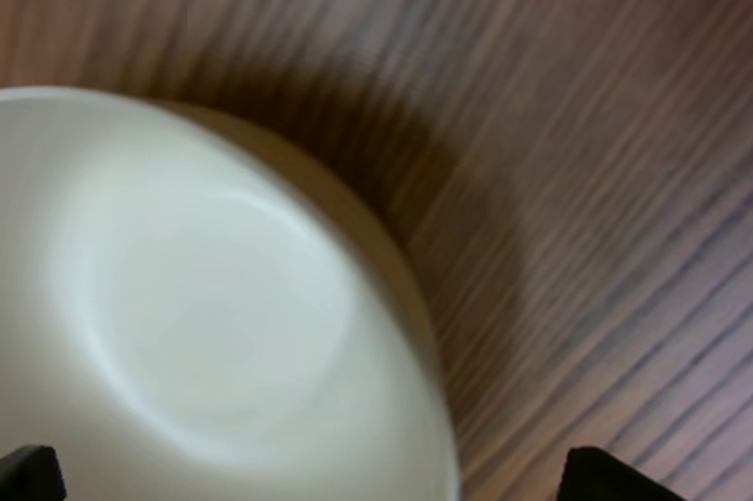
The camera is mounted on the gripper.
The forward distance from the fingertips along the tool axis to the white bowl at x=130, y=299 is 4.3 inches.
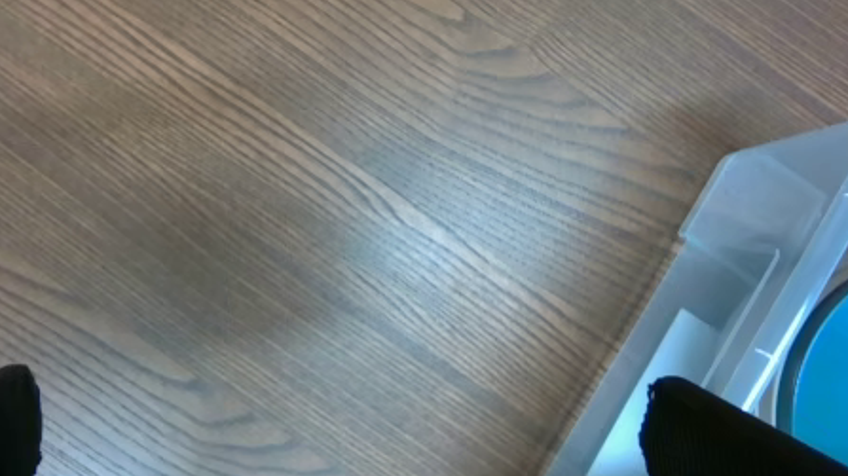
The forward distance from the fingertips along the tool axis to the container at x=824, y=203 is 7.2 inches.
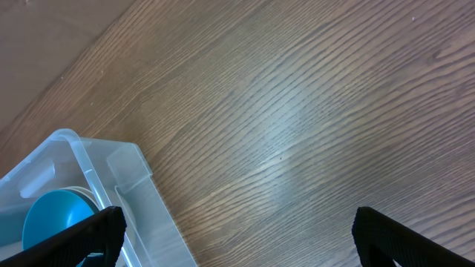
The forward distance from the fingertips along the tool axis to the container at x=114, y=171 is 11.9 inches.
